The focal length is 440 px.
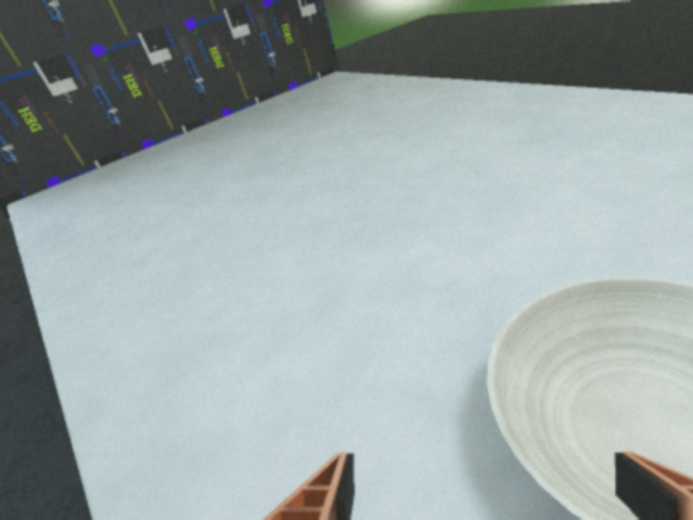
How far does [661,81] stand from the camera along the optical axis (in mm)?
2149

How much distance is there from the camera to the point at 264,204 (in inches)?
22.33

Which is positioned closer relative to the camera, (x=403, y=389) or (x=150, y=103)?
(x=403, y=389)

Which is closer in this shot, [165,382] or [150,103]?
[165,382]

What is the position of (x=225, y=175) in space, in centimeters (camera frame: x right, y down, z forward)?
(-18.3, -13.0, 68.5)

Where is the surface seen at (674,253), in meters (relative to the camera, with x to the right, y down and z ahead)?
(0.254, -0.005, 0.319)

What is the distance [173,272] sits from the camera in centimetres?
48.2

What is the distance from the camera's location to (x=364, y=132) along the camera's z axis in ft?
2.30

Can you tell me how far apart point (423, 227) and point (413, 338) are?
0.493 ft

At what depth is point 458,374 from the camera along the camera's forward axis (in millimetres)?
282

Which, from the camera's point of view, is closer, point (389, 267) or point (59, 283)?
point (389, 267)

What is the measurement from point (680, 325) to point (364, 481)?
0.669 feet

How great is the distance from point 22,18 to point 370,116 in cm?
57.9

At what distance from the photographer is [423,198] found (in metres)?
0.48

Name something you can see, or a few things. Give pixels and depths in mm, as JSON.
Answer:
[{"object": "bowl", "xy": [667, 395], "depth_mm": 230}]

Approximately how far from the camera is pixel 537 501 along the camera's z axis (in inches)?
8.26

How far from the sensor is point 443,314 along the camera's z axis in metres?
0.33

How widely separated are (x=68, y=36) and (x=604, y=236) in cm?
89.1
